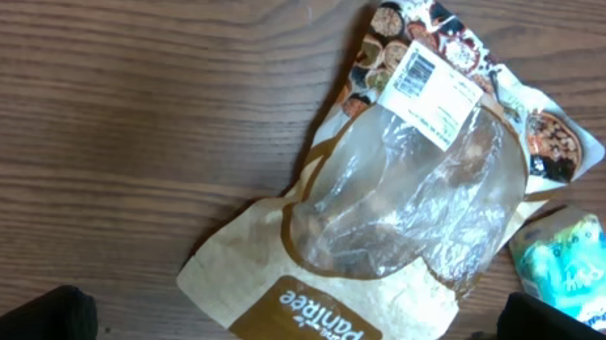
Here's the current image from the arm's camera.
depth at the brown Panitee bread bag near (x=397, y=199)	0.222 m
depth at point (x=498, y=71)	0.232 m
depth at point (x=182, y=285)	0.259 m
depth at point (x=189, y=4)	0.247 m
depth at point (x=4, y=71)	0.238 m
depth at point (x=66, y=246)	0.252 m
